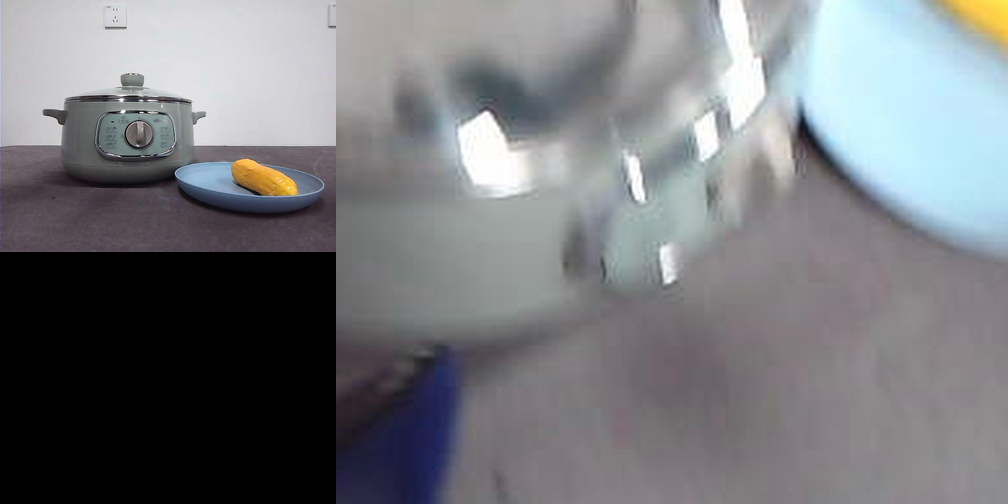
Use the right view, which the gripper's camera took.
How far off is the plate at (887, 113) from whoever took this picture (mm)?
Roughly 469mm.

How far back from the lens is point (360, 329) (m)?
Roughly 0.394m from the viewpoint.

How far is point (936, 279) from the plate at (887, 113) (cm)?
The distance is about 7.1cm.

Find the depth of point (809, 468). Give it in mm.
It's 418mm away.

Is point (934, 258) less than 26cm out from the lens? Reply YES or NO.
NO.

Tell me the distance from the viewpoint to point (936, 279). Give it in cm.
44.9cm.

